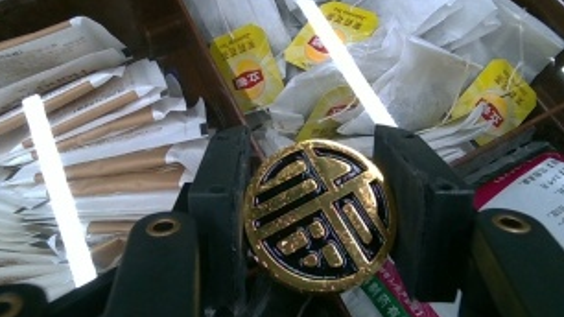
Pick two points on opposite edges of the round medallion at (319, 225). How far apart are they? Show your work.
Real size ≈ 3.2 cm
Endpoints: (319, 139), (319, 292)
Size in the image = 292 − 139 = 153 px
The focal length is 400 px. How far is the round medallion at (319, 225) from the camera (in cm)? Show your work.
Distance = focal length × real size ÷ size in the image = 400 × 3.2 ÷ 153 = 8.4 cm
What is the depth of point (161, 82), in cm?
15.8
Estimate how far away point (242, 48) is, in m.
0.159
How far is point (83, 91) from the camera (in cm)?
14.9
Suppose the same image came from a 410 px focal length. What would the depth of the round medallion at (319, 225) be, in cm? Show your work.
Distance = focal length × real size ÷ size in the image = 410 × 3.2 ÷ 153 = 8.6 cm
